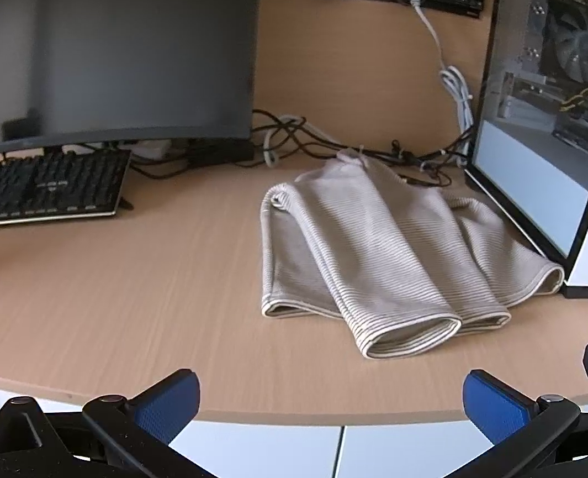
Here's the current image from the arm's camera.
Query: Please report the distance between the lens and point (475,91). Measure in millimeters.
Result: About 656 millimeters
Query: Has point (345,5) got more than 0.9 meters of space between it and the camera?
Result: Nope
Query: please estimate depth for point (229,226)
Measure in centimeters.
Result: About 50 centimeters
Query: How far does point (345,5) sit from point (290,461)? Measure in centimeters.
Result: About 65 centimeters
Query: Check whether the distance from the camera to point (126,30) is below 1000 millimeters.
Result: Yep
